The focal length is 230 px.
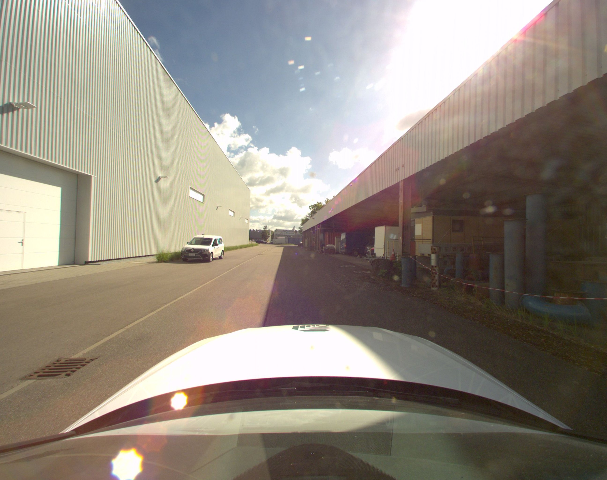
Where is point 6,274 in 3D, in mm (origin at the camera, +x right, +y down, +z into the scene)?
(-10790, 1266, 8132)

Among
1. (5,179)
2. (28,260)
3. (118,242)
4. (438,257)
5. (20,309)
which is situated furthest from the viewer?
(118,242)

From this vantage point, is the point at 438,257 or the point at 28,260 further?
the point at 28,260

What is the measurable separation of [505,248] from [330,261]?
12.3 meters

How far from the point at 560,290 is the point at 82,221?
1765 centimetres

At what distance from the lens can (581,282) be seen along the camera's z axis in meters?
4.42

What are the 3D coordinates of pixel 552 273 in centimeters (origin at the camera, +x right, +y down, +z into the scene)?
(549, 77, 509)

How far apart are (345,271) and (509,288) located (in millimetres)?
6414

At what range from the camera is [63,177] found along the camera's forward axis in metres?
10.6

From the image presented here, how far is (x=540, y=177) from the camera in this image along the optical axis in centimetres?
973

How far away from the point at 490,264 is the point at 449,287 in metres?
1.80

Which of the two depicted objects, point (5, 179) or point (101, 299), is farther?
point (5, 179)

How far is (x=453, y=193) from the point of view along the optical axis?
53.1ft

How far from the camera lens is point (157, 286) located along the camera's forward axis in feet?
24.7

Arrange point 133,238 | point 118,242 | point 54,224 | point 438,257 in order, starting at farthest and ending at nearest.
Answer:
point 133,238 → point 118,242 → point 54,224 → point 438,257

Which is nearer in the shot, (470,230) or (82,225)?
(470,230)

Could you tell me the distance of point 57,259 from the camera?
10.4m

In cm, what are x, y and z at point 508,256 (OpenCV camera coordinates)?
(438, 39, 494)

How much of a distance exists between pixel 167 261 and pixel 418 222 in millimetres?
14466

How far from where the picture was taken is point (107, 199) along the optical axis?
12404 millimetres

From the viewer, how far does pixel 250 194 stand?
60301mm

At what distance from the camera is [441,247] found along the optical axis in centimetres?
773

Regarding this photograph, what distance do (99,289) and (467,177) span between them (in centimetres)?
1701
